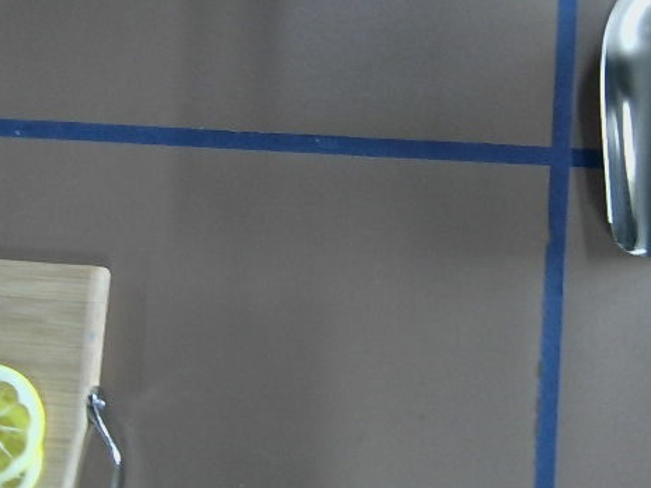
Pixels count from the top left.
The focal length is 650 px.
Checking: how far is pixel (554,415) from my camera right now?
(a) 22.7 inches
(b) 12.9 inches
(b) 12.9 inches
I need to know: is pixel (452,190) over 20 inches from the camera?
(a) Yes
(b) No
(b) No
How much distance separates the camera from pixel (270,90)?
(a) 34.7 inches
(b) 13.4 inches
(c) 21.5 inches
(b) 13.4 inches
How far does the camera sit from pixel (524,480)?
(a) 6.7 inches
(b) 12.9 inches
(b) 12.9 inches
More than 7.5 inches between the camera and pixel (285,459)?
(a) Yes
(b) No
(a) Yes
Looking at this photo, what's the depth of pixel (589,358)?
(a) 13.0 inches
(b) 8.6 inches
(c) 19.7 inches
(a) 13.0 inches
